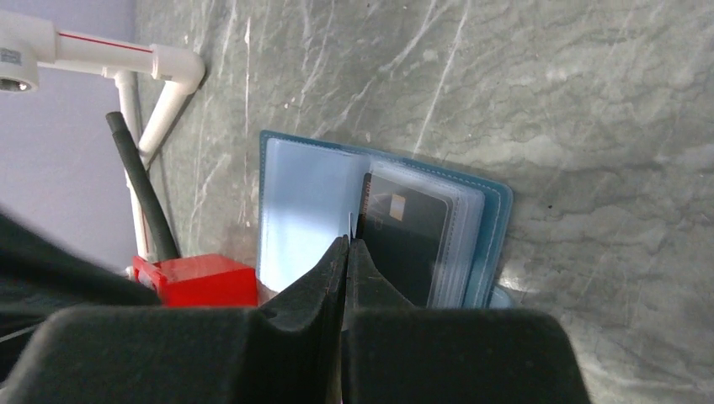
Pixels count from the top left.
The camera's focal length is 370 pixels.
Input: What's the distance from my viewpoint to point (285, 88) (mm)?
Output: 265 mm.
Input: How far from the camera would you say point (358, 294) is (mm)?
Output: 87 mm.
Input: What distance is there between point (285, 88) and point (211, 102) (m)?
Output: 0.158 m.
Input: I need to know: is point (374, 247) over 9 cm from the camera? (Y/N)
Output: Y.
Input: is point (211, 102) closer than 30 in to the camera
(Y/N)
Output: Y.
